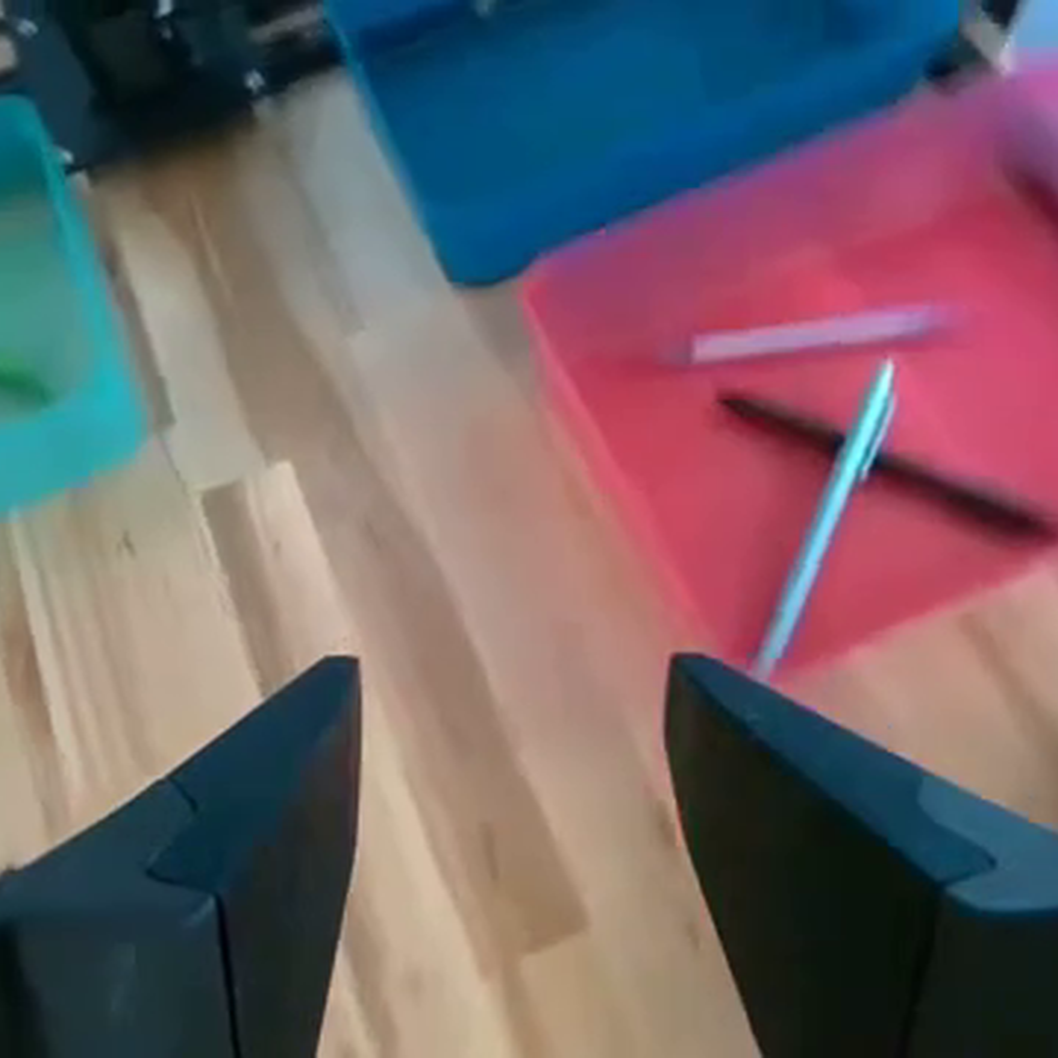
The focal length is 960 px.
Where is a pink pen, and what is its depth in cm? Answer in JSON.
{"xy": [818, 336], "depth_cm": 42.0}
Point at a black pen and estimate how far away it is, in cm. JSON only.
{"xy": [889, 471], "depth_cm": 39.3}
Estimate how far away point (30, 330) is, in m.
0.478
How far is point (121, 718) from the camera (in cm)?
39.5
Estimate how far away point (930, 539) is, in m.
0.384
